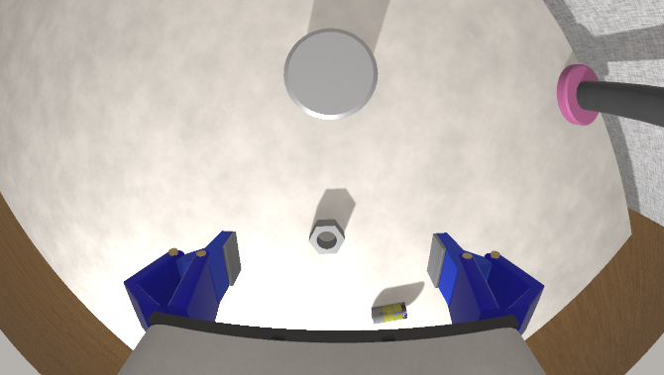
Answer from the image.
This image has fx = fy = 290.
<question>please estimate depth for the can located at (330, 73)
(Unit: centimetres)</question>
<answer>approximately 21.4 cm</answer>
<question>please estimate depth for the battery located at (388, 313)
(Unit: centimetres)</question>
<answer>approximately 38.9 cm</answer>
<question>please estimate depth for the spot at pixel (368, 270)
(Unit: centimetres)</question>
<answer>approximately 39.2 cm</answer>
